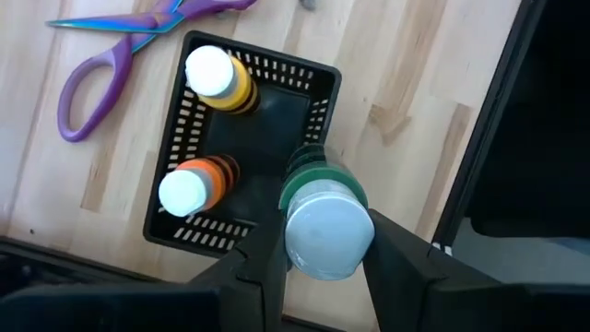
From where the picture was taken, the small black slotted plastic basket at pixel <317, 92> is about 24.0 centimetres away.
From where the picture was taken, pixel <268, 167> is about 26.4 centimetres away.
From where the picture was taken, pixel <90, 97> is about 25.1 centimetres away.
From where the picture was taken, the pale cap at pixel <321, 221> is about 8.7 centimetres away.
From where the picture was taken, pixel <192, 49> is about 20.5 centimetres away.
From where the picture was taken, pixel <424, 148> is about 27.0 centimetres away.
